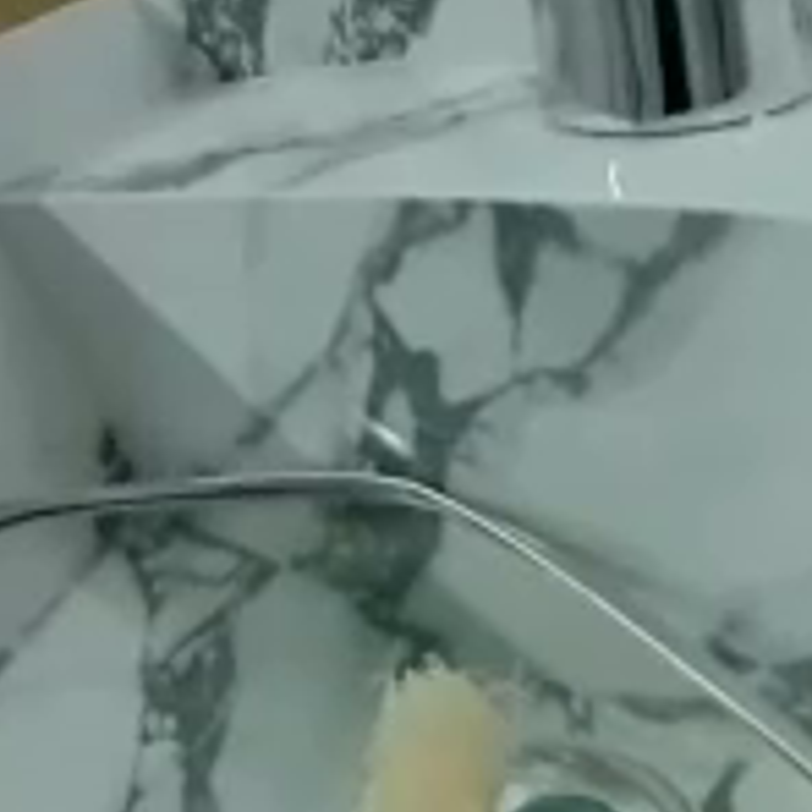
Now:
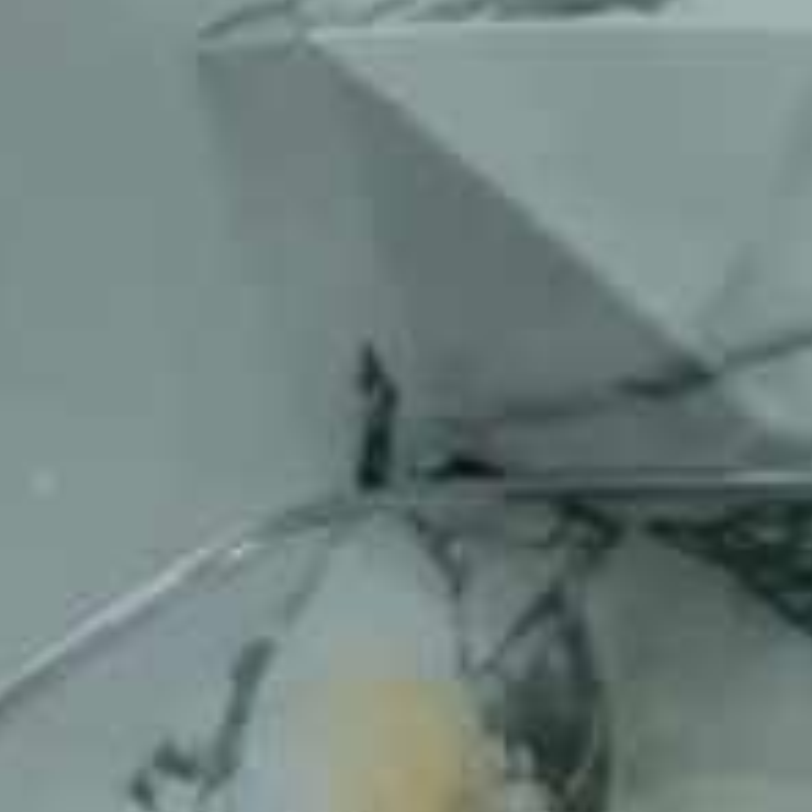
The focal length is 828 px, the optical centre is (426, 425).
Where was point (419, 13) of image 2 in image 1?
[95, 186]
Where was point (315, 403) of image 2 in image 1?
[61, 466]
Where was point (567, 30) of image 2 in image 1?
[148, 199]
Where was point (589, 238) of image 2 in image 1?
[189, 330]
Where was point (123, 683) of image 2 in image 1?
out of view
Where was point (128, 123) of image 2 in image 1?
out of view
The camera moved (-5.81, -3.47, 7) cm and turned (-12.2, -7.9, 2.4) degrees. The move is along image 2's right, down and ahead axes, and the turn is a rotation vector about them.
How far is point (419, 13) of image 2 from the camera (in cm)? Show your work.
In image 1: (95, 186)
Lens distortion: too large to triangulate
Depth by eye ≈ 11.7 cm
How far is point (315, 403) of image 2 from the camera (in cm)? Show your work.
In image 1: (61, 466)
Lens distortion: too large to triangulate
Depth by eye ≈ 21.3 cm
